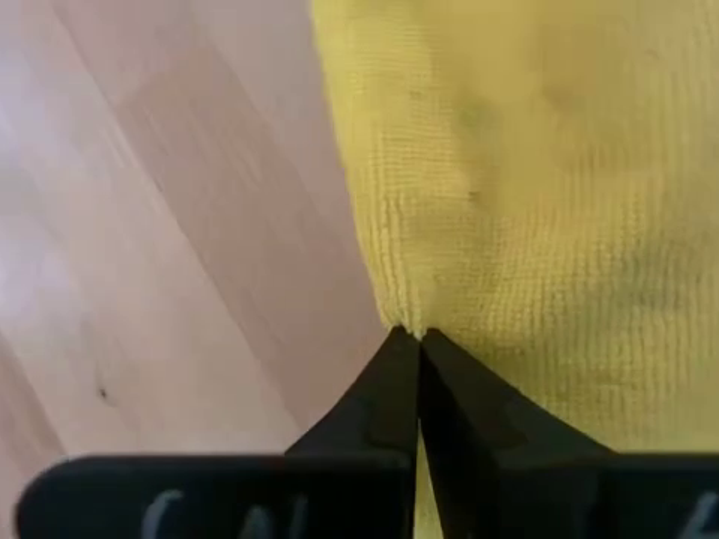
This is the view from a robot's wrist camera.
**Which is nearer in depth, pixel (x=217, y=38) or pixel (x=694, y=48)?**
pixel (x=694, y=48)

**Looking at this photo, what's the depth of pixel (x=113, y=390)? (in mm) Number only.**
189

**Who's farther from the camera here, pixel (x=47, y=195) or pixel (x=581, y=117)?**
pixel (x=47, y=195)

